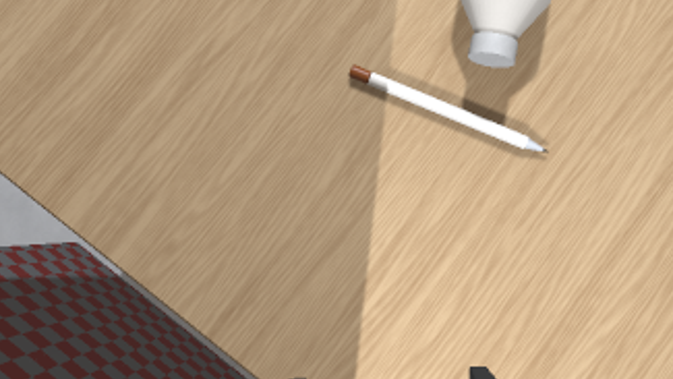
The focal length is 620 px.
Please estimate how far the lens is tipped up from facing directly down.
5°
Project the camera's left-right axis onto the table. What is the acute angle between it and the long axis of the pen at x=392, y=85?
23°
